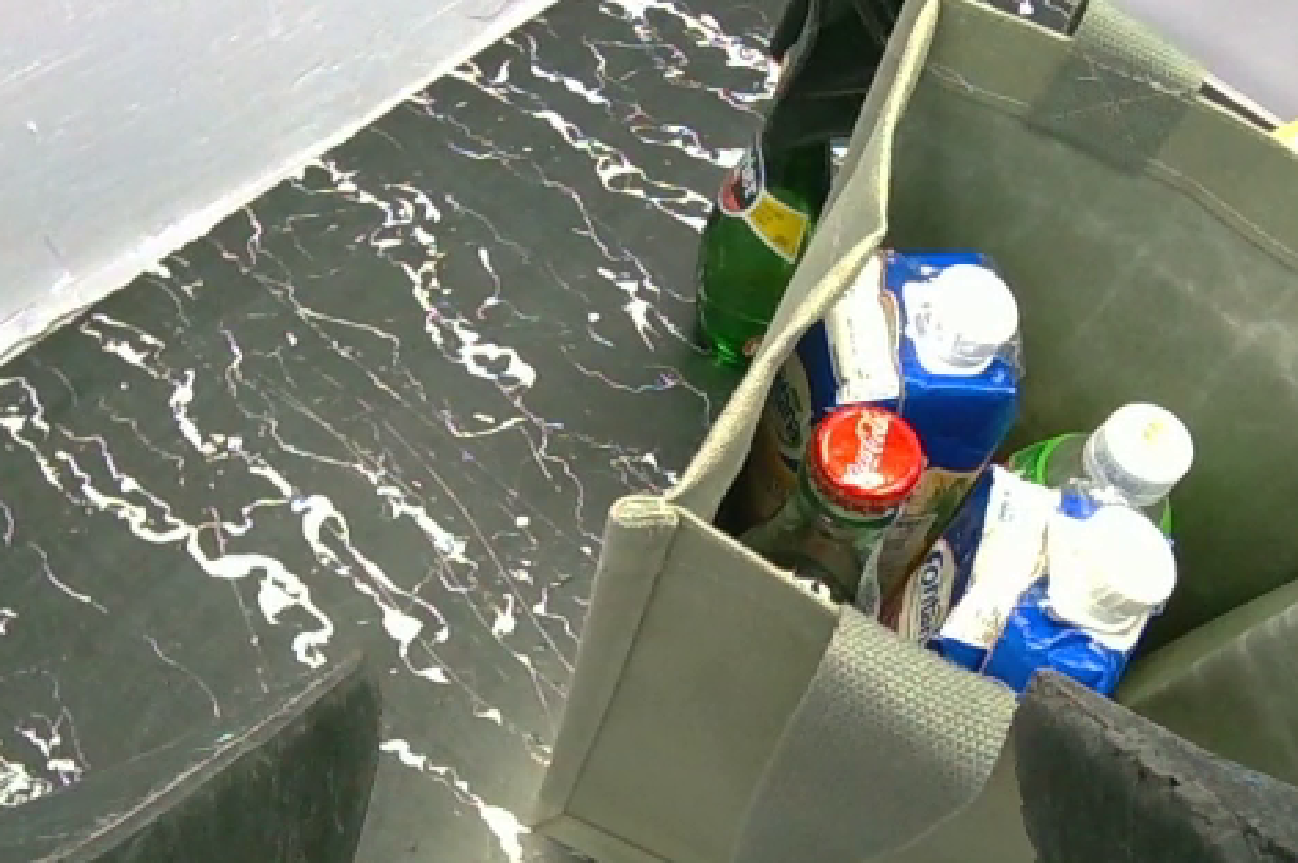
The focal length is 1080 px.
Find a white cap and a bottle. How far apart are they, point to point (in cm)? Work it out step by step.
White cap: pixel (1142, 452), depth ≈ 34.4 cm
Bottle: pixel (867, 460), depth ≈ 25.0 cm
Offset across the image ≈ 10.3 cm
Depth offset = 34.4 - 25.0 = 9.4 cm
Total distance = sqrt(offset across the image^2 + depth offset^2) = sqrt(10.3^2 + 9.4^2) = 13.9 cm
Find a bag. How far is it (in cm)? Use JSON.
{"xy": [1258, 273], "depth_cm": 33.1}
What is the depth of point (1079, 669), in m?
0.295
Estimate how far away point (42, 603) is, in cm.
49.6
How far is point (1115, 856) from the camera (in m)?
0.111
